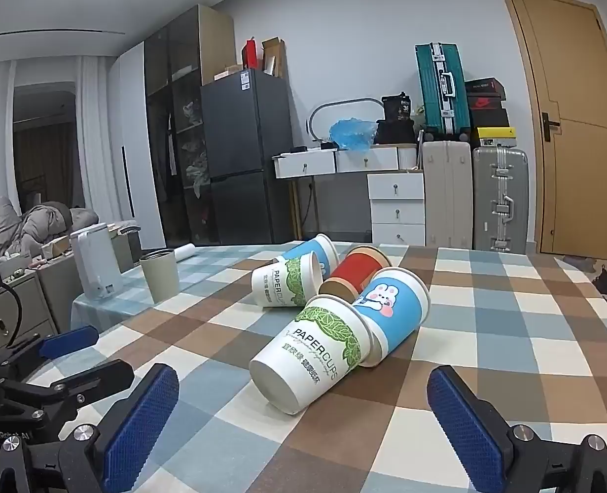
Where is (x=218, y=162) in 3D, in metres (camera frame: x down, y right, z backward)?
(-0.731, -0.724, -2.469)

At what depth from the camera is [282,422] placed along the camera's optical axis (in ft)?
0.683

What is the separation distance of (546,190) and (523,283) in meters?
2.111

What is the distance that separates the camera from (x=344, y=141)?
76.31 inches

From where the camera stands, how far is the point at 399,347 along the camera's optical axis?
0.293 m

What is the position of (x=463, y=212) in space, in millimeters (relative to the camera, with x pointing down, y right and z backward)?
(-230, 961, -1643)

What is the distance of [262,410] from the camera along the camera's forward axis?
22.4 cm

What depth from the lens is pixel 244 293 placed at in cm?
49.3

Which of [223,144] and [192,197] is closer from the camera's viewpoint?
[223,144]

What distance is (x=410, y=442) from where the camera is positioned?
17.1 cm

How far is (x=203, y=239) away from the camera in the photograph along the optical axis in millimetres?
3101

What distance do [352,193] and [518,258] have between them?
1.995m

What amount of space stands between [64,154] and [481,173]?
16.870 ft

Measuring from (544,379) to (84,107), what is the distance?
450.2 cm

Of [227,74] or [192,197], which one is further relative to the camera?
[192,197]

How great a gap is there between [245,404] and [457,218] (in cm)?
177.2

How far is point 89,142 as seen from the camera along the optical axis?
3.058 metres

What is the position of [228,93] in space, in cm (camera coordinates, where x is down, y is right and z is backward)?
(-128.0, -60.8, -223.4)

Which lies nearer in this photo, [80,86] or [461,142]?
[461,142]

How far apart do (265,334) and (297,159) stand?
6.231 ft

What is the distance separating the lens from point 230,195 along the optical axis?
248.8 centimetres

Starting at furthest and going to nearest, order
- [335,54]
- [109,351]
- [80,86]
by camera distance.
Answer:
[80,86]
[335,54]
[109,351]

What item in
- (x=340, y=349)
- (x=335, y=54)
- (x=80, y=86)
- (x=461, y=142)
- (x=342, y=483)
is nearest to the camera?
(x=342, y=483)
